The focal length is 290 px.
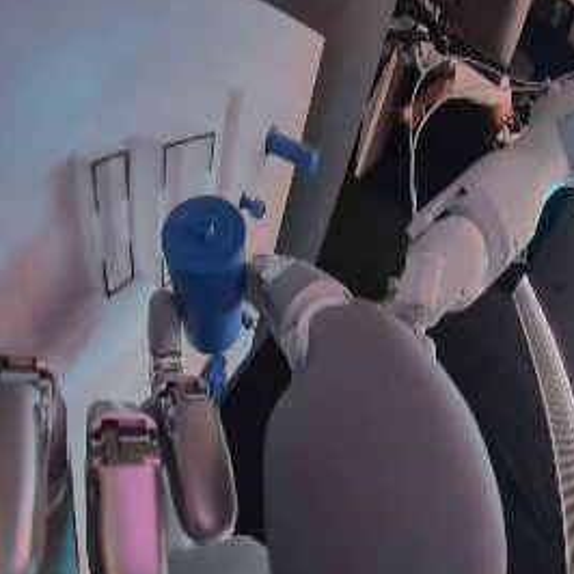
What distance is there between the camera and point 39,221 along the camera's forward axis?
8.6cm

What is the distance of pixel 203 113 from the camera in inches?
6.29

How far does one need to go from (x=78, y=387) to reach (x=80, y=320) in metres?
0.04

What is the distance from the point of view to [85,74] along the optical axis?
0.281 ft

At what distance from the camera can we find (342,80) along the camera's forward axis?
0.40 metres

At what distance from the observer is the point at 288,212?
0.40 m

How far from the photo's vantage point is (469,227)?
0.30m

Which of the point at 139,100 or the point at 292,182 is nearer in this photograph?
the point at 139,100

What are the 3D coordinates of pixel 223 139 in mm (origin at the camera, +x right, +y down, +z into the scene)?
(-39, -81, 186)

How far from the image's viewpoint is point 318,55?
0.28 meters

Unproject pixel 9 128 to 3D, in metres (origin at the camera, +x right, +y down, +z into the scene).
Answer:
(-0.087, -0.050, 0.065)

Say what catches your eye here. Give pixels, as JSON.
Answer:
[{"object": "blue cylinder", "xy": [203, 272]}]

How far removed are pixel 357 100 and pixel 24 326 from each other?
57.9 centimetres

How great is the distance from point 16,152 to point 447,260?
0.35 meters

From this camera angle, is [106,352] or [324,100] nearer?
[106,352]

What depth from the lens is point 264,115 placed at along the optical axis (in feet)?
0.74

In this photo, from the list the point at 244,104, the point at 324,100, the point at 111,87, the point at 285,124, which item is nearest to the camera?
the point at 111,87

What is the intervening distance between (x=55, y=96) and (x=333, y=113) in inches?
15.82
